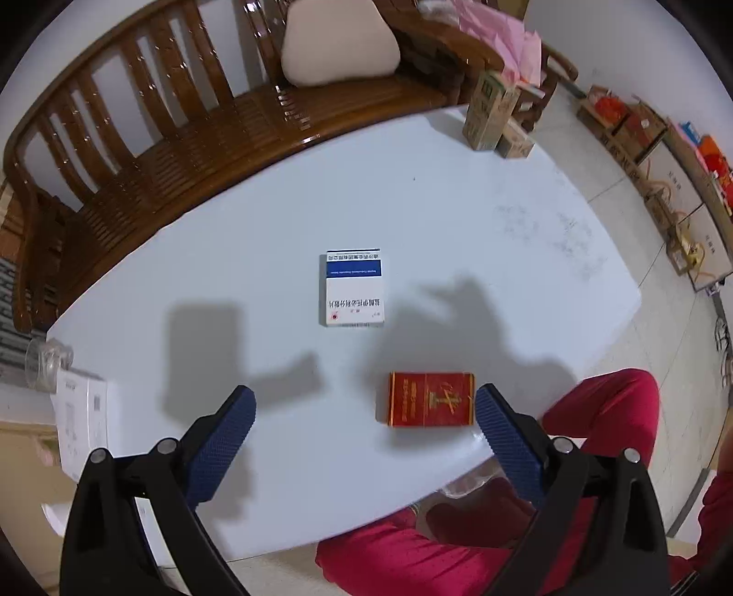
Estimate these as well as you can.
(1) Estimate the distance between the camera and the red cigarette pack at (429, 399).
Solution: 262 mm
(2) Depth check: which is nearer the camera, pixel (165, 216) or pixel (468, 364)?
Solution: Pixel (468, 364)
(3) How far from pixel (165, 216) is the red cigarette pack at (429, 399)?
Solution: 819 mm
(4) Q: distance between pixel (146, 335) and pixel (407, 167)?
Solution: 443 mm
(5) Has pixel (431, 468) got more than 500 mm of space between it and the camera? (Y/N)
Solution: N
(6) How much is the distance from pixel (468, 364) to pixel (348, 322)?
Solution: 141 mm
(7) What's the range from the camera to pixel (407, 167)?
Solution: 368 mm
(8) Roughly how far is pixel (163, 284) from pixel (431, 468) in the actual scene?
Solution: 418 mm
